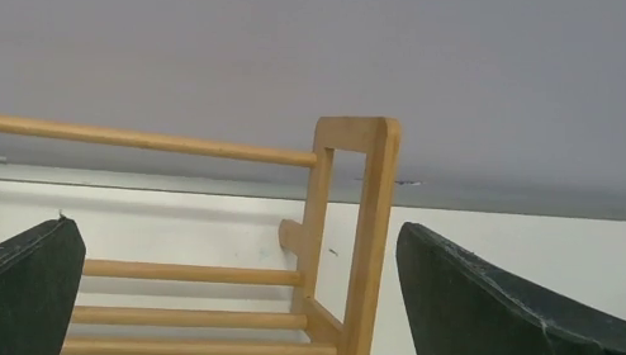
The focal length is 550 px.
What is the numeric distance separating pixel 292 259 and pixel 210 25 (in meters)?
0.262

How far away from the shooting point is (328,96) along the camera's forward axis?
0.591m

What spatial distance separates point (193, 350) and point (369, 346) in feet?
0.446

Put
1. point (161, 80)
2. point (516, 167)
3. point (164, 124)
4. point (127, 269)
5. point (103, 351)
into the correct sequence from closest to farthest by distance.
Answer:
point (103, 351), point (127, 269), point (161, 80), point (164, 124), point (516, 167)

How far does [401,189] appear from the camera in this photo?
2.413ft

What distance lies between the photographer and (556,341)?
0.074 m

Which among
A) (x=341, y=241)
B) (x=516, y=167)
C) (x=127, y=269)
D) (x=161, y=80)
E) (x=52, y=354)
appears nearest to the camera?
(x=52, y=354)

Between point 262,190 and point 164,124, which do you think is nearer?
point 164,124

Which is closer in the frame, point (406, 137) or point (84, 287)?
point (84, 287)

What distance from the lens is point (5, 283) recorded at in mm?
100

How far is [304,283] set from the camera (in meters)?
0.528

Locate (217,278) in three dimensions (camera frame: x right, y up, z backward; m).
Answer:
(-0.093, -0.097, -0.522)

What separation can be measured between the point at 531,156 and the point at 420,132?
0.182 metres

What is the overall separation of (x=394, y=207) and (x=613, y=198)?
38.5 centimetres

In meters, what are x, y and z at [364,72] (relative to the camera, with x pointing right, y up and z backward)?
(0.051, 0.108, -0.575)

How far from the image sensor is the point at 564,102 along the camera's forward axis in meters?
0.680

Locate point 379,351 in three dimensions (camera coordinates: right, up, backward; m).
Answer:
(0.066, -0.177, -0.571)

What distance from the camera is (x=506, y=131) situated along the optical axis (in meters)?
0.700

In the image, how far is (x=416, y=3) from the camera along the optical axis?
20.48 inches

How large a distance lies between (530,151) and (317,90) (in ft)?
1.064

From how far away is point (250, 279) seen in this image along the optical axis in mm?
528

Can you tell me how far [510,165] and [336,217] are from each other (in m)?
0.257

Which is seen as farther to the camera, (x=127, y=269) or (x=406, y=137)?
(x=406, y=137)
